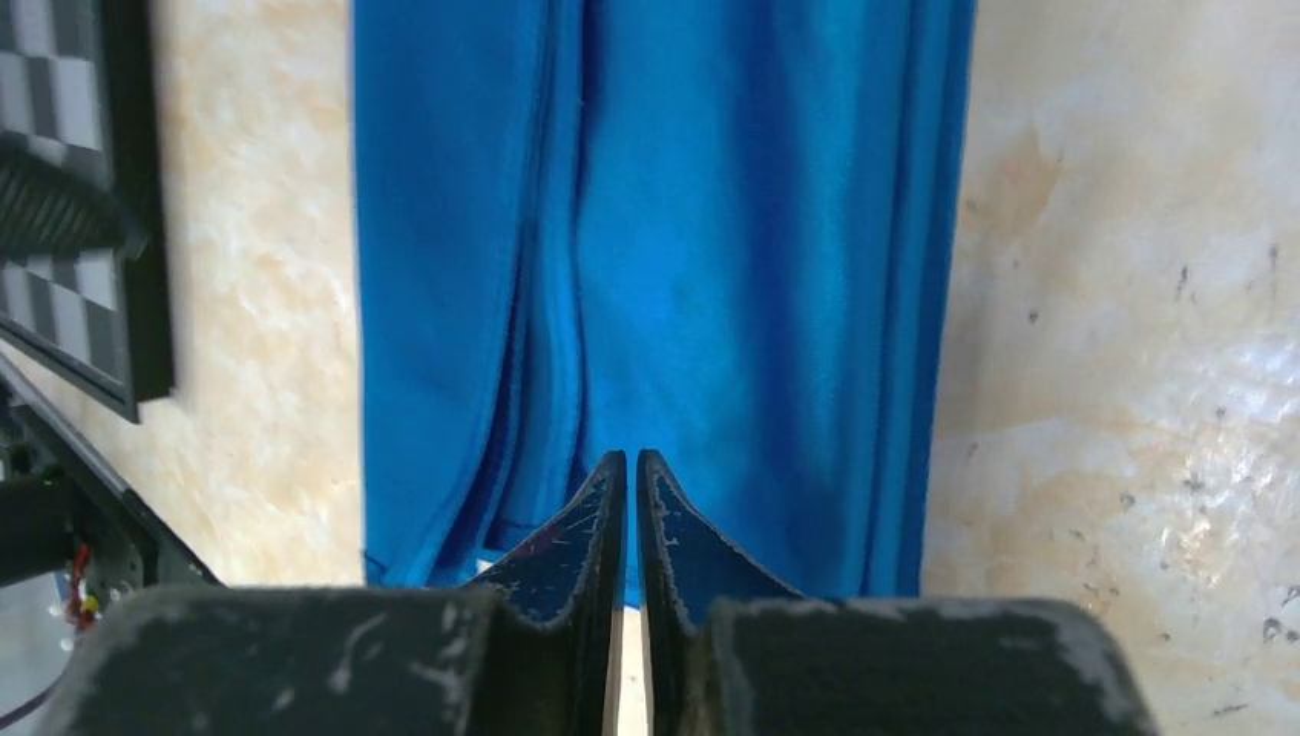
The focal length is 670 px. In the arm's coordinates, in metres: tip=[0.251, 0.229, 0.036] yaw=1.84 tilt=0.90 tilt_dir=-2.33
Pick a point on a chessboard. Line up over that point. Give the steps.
Chessboard: pixel (83, 305)
Where the gripper would land: (684, 443)
Offset right in the image ≈ -0.325 m
Offset up in the image ≈ 0.028 m
Image right, in the arm's axes = (cos(yaw), sin(yaw)) = (cos(1.84), sin(1.84)) = (-0.266, 0.964)
Image up, in the arm's axes = (-sin(yaw), cos(yaw)) = (-0.964, -0.266)
Move = offset right · image right + offset up · image up = -0.325 · (-0.266, 0.964) + 0.028 · (-0.964, -0.266) = (0.059, -0.321) m
New position = tip + move = (0.251, 0.229) + (0.059, -0.321) = (0.310, -0.092) m
Distance to move = √(0.059² + (-0.321)²) = 0.326 m
Lined up before the move (within 0.02 m)? 0.326 ≥ 0.02, so no
